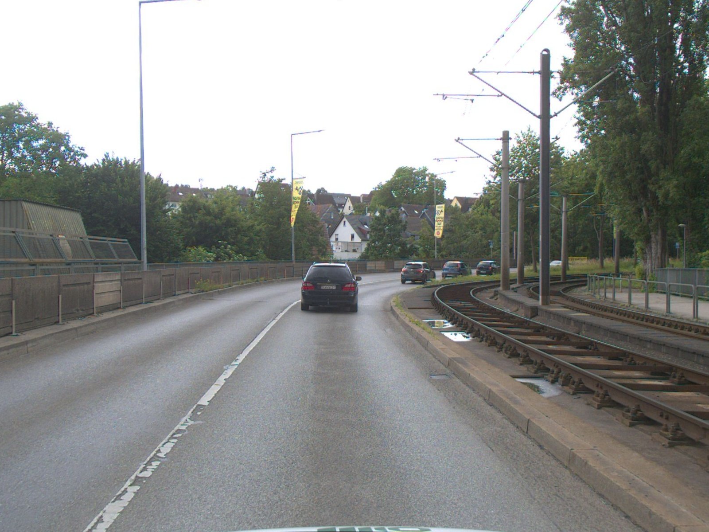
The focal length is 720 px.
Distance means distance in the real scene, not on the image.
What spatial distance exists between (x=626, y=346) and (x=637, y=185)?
31.3 metres

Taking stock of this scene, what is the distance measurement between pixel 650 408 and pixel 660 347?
17.7 feet

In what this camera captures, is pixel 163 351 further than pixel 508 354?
Yes

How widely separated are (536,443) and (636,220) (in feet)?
127

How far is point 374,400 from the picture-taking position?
26.4 ft

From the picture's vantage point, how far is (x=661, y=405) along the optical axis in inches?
289

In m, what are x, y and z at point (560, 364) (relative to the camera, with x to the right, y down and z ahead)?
(2.62, 1.19, 9.16)

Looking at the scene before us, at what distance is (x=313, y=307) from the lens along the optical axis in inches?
872

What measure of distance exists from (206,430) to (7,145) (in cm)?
5039

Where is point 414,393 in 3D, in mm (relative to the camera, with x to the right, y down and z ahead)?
(719, 1455, 8624)

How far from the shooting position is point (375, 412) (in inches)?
293

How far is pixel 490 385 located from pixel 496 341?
4271mm

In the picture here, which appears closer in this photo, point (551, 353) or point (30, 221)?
point (551, 353)

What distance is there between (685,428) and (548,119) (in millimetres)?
15734

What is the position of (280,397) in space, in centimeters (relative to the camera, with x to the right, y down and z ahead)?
(-85, 143, 816)

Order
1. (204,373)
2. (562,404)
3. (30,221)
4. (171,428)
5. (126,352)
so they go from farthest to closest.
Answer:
(30,221)
(126,352)
(204,373)
(562,404)
(171,428)

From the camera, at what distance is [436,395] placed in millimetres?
8509

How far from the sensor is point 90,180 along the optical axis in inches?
1934

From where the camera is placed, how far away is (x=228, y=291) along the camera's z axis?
31474mm

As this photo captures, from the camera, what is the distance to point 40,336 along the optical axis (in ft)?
39.0

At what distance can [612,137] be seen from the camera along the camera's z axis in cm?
4134

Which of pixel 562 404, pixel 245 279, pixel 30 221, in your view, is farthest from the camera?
pixel 245 279
